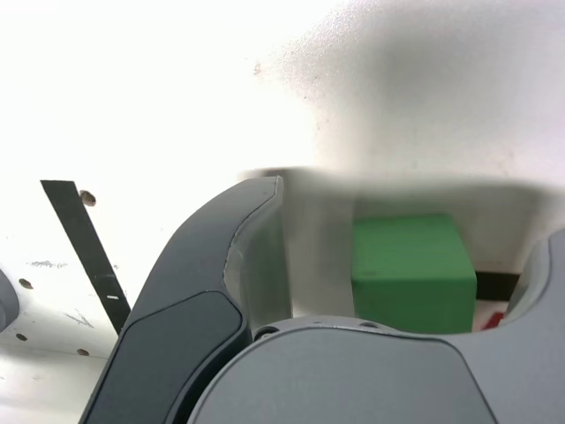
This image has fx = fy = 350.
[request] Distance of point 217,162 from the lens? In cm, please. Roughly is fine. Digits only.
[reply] 15
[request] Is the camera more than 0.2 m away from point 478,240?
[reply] No.
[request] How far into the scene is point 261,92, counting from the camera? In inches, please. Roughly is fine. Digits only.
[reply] 5
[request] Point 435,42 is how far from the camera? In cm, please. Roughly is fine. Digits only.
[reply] 11
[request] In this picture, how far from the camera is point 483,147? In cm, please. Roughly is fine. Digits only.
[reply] 13
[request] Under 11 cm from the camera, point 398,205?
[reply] No.
